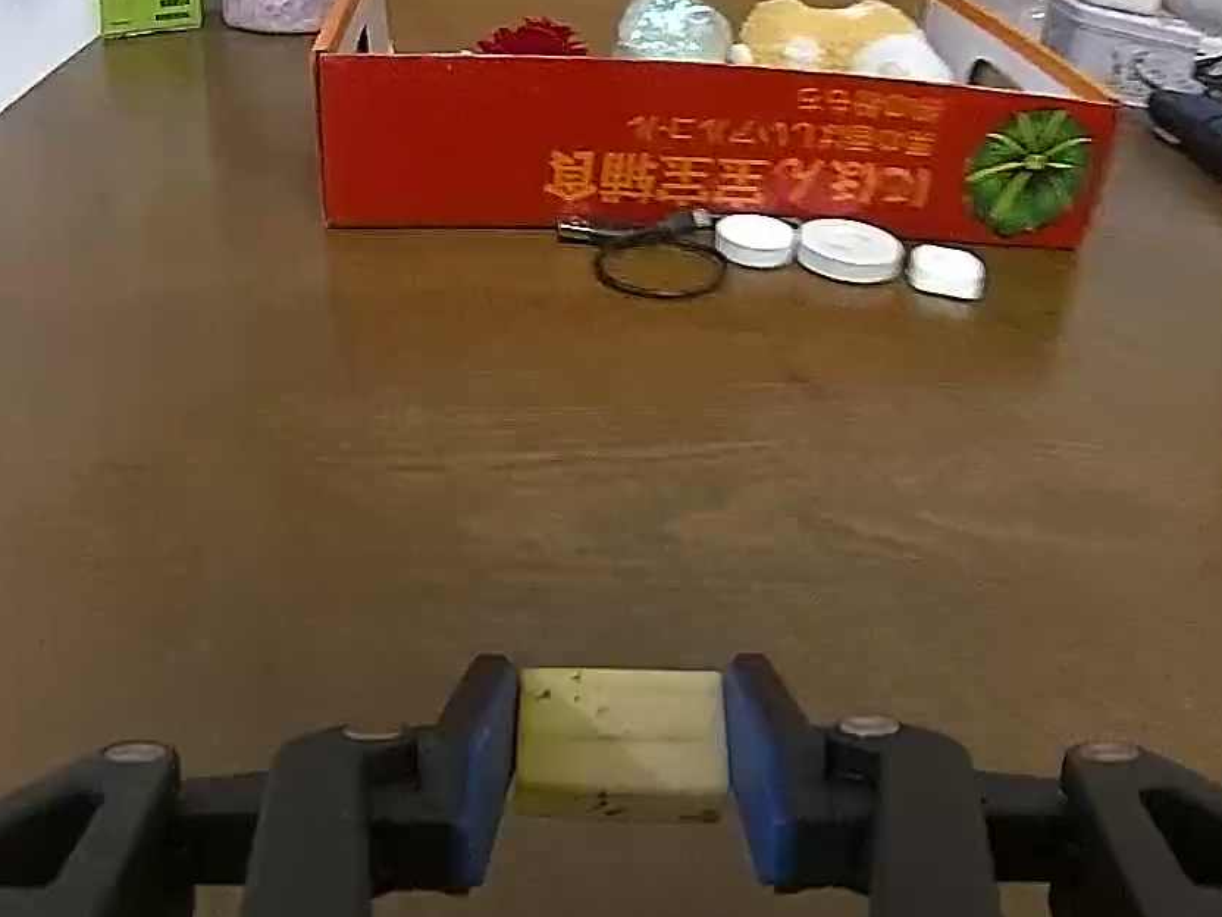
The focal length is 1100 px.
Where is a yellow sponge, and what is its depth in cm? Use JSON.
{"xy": [620, 745], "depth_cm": 14.0}
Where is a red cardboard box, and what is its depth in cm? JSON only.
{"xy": [441, 128], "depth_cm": 39.6}
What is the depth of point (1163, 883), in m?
0.069
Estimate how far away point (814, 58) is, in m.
0.562
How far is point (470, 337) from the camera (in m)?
0.356
